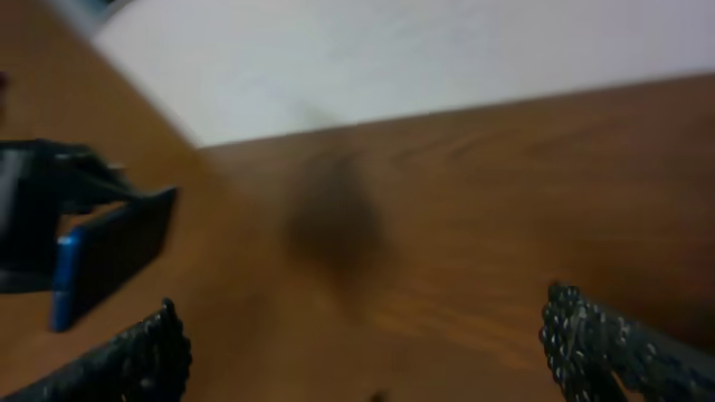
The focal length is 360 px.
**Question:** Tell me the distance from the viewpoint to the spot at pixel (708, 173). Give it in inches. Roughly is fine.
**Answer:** 12 inches

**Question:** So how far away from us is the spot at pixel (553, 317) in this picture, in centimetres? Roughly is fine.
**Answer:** 9 centimetres

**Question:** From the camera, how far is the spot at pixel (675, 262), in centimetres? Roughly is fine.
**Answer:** 28 centimetres

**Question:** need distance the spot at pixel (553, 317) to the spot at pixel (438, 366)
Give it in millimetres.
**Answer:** 260 millimetres

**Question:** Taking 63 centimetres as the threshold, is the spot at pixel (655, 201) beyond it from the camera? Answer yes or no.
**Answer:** no

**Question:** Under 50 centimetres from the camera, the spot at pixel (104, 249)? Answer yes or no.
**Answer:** yes

